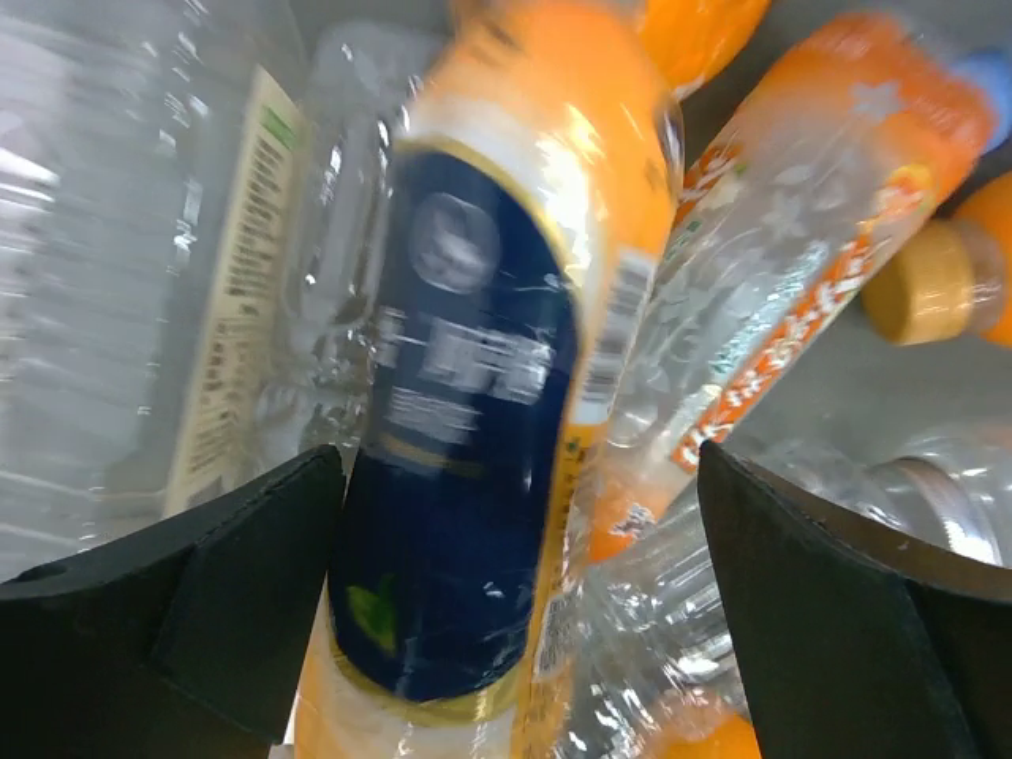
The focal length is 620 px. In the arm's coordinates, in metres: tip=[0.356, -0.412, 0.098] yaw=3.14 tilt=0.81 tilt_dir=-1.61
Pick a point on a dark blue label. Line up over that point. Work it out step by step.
Dark blue label: at (475, 396)
Spot straight below the gripper: (518, 460)
Gap right in the image ~ -0.009 m
Gap up in the image ~ 0.019 m
Image right, in the arm's axes = (cos(yaw), sin(yaw)) = (cos(3.14), sin(3.14)) = (-1.000, 0.002)
Image up, in the arm's axes = (-sin(yaw), cos(yaw)) = (-0.002, -1.000)
Move = gap right * image right + gap up * image up = -0.009 * (-1.000, 0.002) + 0.019 * (-0.002, -1.000) = (0.009, -0.019) m
New position = tip + move = (0.356, -0.412) + (0.009, -0.019) = (0.365, -0.431) m
Distance to move = sqrt(0.009**2 + (-0.019)**2) = 0.021 m
Lined up before the move (within 0.02 m)? 0.021 >= 0.02, so no
